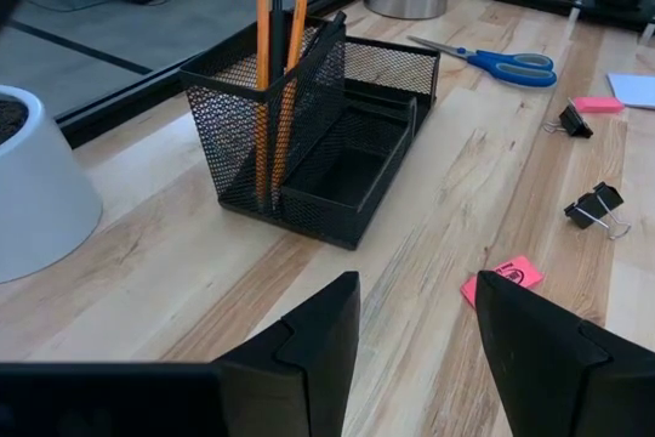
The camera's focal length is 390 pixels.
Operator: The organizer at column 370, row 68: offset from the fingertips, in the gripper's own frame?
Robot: The fingertips will meet the organizer at column 370, row 68 after a gripper-frame move of 2.5 cm left, 6.7 cm up and 32.2 cm forward.
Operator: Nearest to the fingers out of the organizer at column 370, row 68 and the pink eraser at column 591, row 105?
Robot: The organizer — that one's closer.
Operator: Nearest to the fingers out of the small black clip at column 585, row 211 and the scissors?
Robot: The small black clip — that one's closer.
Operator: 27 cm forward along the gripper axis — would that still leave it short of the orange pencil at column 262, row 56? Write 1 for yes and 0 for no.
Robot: 0
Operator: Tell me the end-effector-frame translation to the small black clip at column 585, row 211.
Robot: You'd move 13.0 cm right, 3.1 cm down and 16.4 cm forward.
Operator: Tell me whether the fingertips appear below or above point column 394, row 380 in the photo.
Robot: In the photo, the fingertips are above point column 394, row 380.
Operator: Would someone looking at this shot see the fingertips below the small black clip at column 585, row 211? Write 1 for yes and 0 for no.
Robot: 1.
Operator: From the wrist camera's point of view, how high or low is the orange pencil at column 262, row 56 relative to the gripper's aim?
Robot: A correction of 7.0 cm up.
